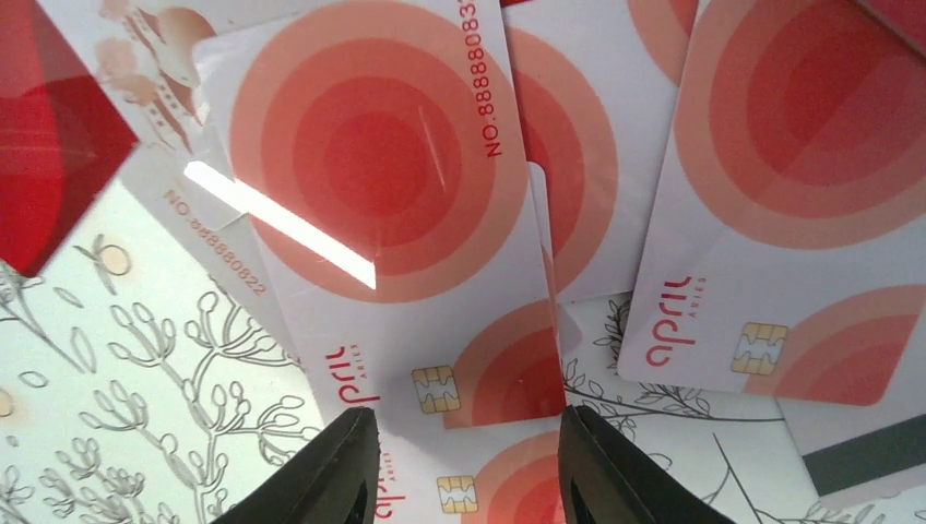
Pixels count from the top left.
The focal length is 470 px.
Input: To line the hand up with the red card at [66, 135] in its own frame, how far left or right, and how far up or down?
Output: left: 8.0 centimetres and up: 5.6 centimetres
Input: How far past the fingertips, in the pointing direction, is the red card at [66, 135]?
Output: about 1.9 centimetres
